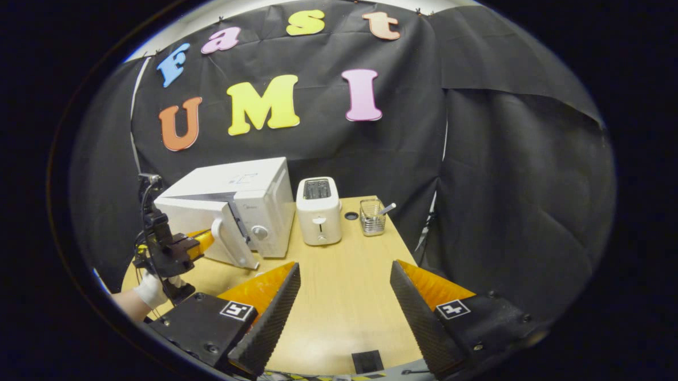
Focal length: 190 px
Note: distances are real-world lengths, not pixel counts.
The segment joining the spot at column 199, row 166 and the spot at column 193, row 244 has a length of 66.1 centimetres.
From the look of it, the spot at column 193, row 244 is 24.5 centimetres from the camera.
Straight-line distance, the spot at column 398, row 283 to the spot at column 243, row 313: 10.8 centimetres.
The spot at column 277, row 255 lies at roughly 48.5 centimetres from the camera.
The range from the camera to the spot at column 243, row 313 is 5.9 centimetres.
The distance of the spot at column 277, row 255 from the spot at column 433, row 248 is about 101.1 centimetres.
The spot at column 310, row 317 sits 31.4 centimetres from the camera.
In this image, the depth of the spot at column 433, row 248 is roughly 104.5 centimetres.
